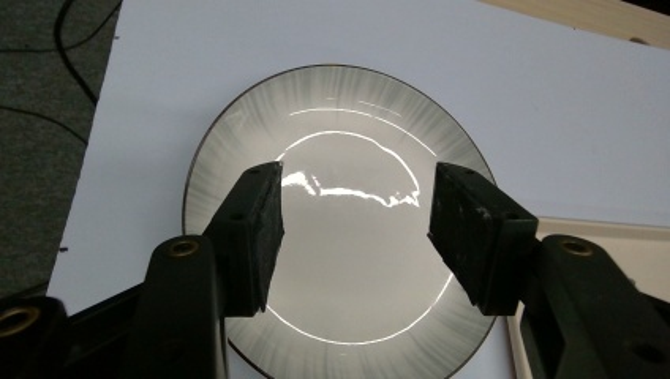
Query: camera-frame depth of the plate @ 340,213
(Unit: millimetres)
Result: In this image, the depth of the plate @ 340,213 is roughly 206 mm.
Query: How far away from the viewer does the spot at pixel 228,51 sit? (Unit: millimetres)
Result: The z-distance from the camera to the spot at pixel 228,51 is 222 mm.
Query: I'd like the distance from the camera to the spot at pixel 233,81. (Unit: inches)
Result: From the viewpoint of this photo, the spot at pixel 233,81 is 8.5 in away.
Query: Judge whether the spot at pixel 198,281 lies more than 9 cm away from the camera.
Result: No
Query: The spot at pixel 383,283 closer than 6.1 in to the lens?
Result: No
